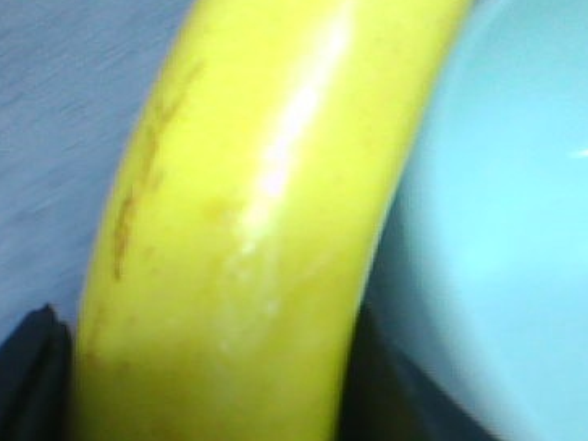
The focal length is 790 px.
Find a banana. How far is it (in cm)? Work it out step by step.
Pixel: (257, 178)
Edges: (113, 189), (371, 256)
Size in pixels = √((371 − 113)² + (256 − 189)²) = 267 px
True size ≈ 3.6 cm
Depth = focal length × true size / size in pixels = 790 × 3.6 / 267 = 10.7 cm
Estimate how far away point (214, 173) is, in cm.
9.8
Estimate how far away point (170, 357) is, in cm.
9.6
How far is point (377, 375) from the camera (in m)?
0.105
